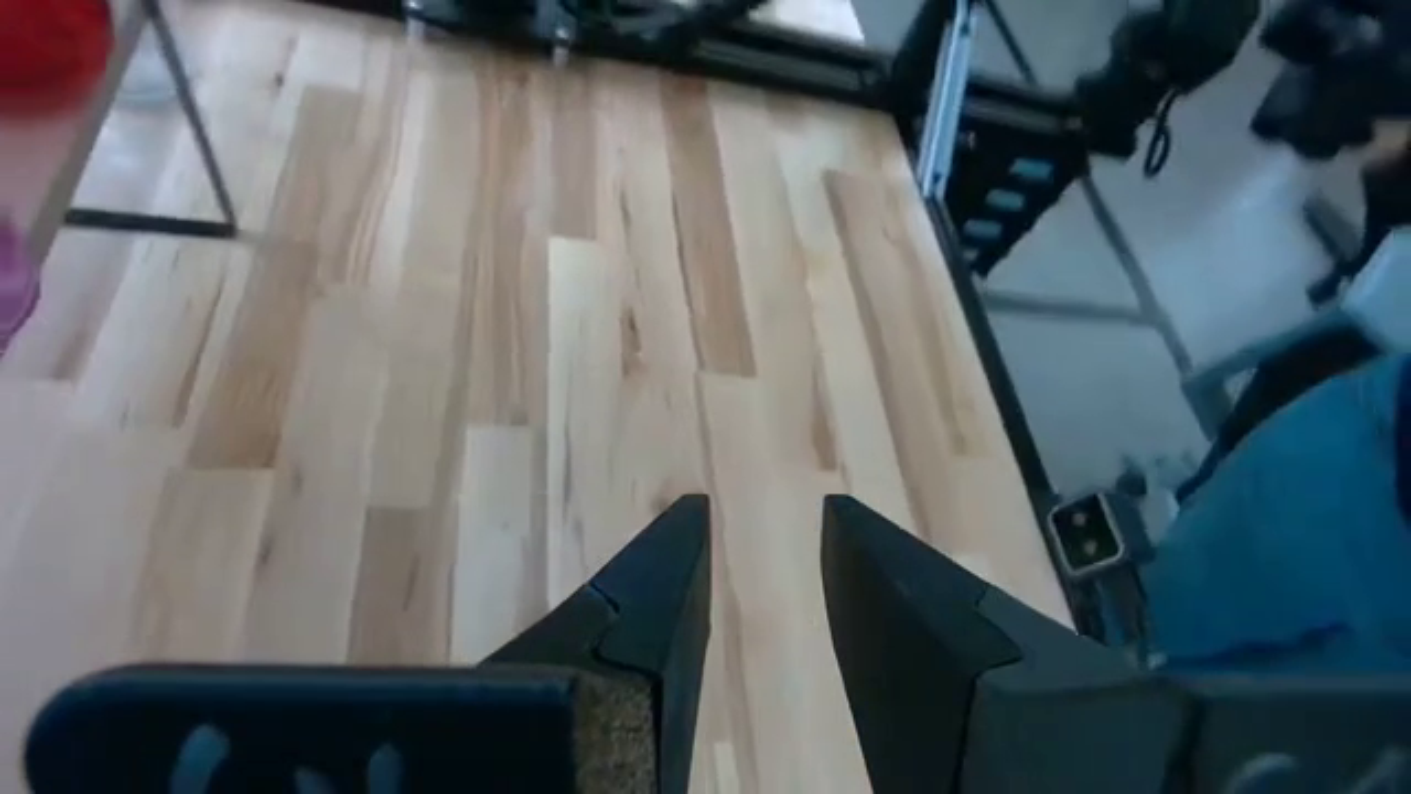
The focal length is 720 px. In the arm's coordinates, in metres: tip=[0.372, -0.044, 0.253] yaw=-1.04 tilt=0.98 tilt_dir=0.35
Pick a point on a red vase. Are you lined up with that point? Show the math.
Red vase: pixel (71, 54)
Spot straight below the gripper: (583, 768)
Offset right in the image: about -0.213 m
Offset up in the image: about 0.191 m
Image right, in the arm's axes = (cos(yaw), sin(yaw)) = (cos(-1.04), sin(-1.04)) = (0.506, -0.862)
Image up, in the arm's axes = (-sin(yaw), cos(yaw)) = (0.862, 0.506)
Move = offset right * image right + offset up * image up = -0.213 * (0.506, -0.862) + 0.191 * (0.862, 0.506) = (0.057, 0.280) m
New position = tip + move = (0.372, -0.044) + (0.057, 0.280) = (0.429, 0.236) m
Distance to move = sqrt(0.057^2 + 0.280^2) = 0.286 m
Lined up (within 0.02 m)? 0.286 >= 0.02, so no
